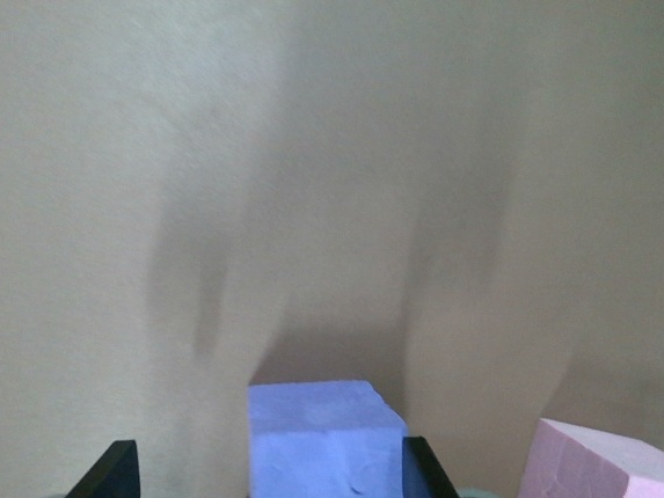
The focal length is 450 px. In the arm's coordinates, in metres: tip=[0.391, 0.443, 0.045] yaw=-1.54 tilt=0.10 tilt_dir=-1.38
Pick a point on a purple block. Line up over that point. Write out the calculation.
Purple block: pixel (327, 495)
Going straight down, the gripper lands at: (270, 442)
Gap right in the image ≈ 0.018 m
Gap up in the image ≈ -0.011 m
Image right, in the arm's axes = (cos(yaw), sin(yaw)) = (cos(-1.54), sin(-1.54)) = (0.031, -1.000)
Image up, in the arm's axes = (-sin(yaw), cos(yaw)) = (1.000, 0.031)
Move = gap right × image right + gap up × image up = 0.018 × (0.031, -1.000) + (-0.011) × (1.000, 0.031) = (-0.010, -0.018) m
Target = tip + move = (0.391, 0.443) + (-0.010, -0.018) = (0.381, 0.425) m
Length of the move = √((-0.010)² + (-0.018)²) = 0.021 m
Lined up before the move (within 0.02 m)? 0.021 ≥ 0.02, so no
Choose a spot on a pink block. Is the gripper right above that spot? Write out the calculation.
Pink block: pixel (607, 477)
Going straight down, the gripper lands at: (270, 442)
Gap right in the image ≈ 0.142 m
Gap up in the image ≈ -0.028 m
Image right, in the arm's axes = (cos(yaw), sin(yaw)) = (cos(-1.54), sin(-1.54)) = (0.031, -1.000)
Image up, in the arm's axes = (-sin(yaw), cos(yaw)) = (1.000, 0.031)
Move = gap right × image right + gap up × image up = 0.142 × (0.031, -1.000) + (-0.028) × (1.000, 0.031) = (-0.024, -0.143) m
Target = tip + move = (0.391, 0.443) + (-0.024, -0.143) = (0.367, 0.300) m
Length of the move = √((-0.024)² + (-0.143)²) = 0.145 m
Lined up (within 0.02 m)? 0.145 ≥ 0.02, so no
